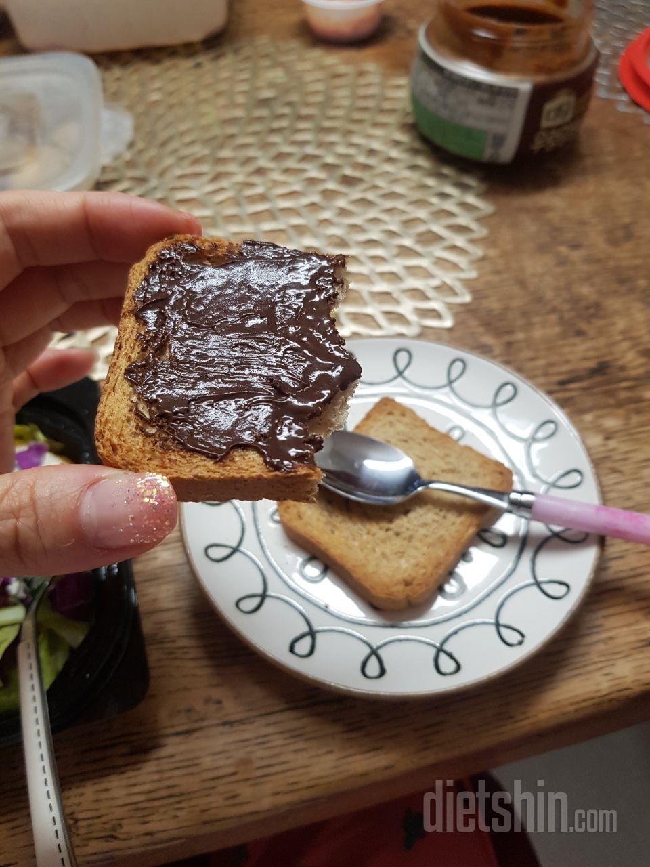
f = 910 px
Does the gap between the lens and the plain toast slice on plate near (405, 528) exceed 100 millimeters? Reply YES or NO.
YES
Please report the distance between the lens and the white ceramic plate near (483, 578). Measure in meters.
~0.319 meters
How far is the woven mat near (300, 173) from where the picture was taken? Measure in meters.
~0.481 meters
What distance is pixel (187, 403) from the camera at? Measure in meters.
~0.276 meters
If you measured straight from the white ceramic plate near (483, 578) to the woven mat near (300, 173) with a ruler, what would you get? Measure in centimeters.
~25.7 centimeters
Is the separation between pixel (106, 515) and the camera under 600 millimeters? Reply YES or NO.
YES
